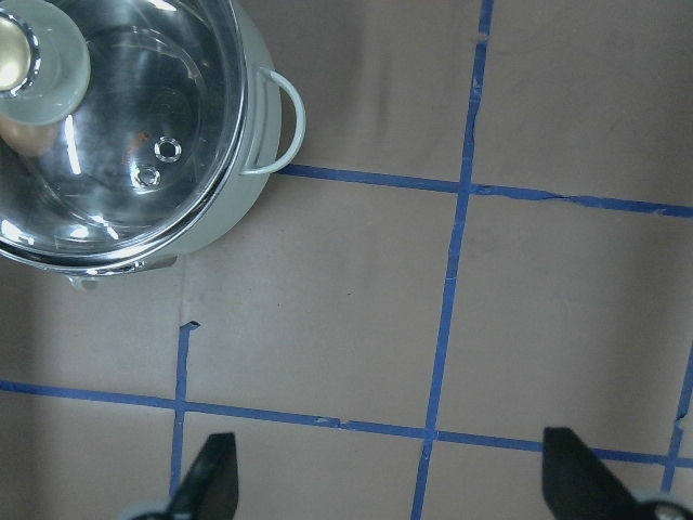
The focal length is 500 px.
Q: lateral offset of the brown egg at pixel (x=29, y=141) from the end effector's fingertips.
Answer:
left 10.4 inches
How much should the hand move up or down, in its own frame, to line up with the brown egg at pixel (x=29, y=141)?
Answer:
up 4.9 inches
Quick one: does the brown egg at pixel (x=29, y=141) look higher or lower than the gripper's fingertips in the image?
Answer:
higher
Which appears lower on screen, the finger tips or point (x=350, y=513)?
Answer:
point (x=350, y=513)
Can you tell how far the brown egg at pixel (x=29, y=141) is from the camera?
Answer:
about 15.5 inches
